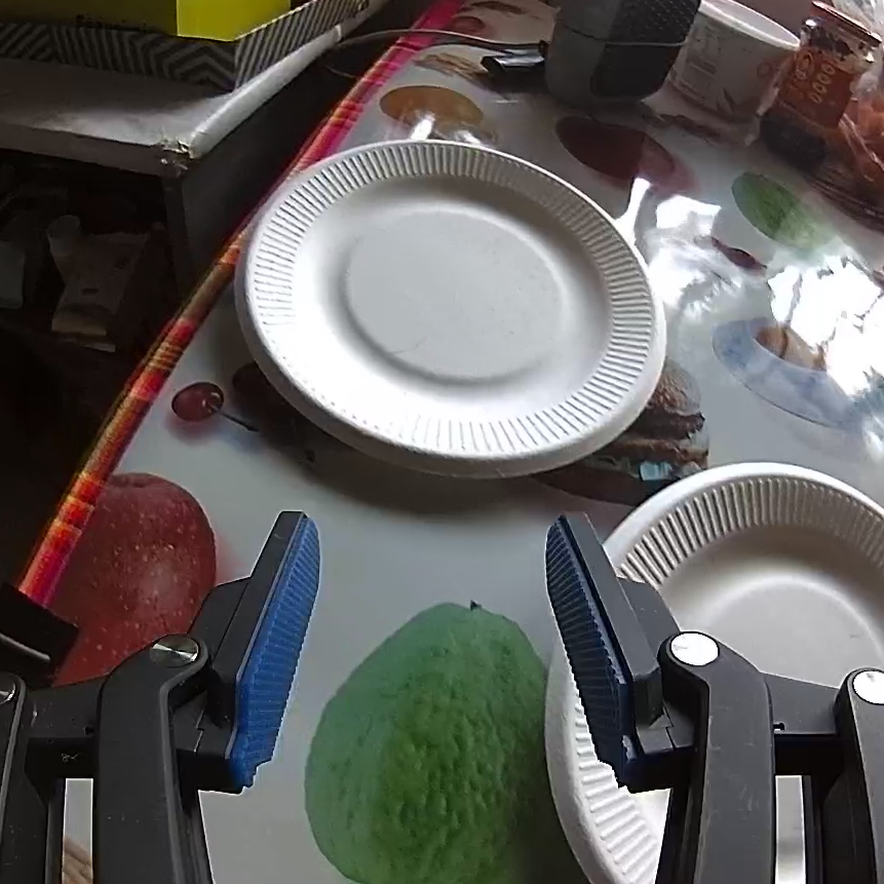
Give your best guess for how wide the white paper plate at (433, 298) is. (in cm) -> I'd say 17.0 cm.
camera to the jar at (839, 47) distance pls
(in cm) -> Depth: 35.9 cm.
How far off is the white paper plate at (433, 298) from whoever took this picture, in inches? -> Roughly 10.0 in.
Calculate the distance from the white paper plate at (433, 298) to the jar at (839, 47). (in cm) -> It comes to 39.3 cm.
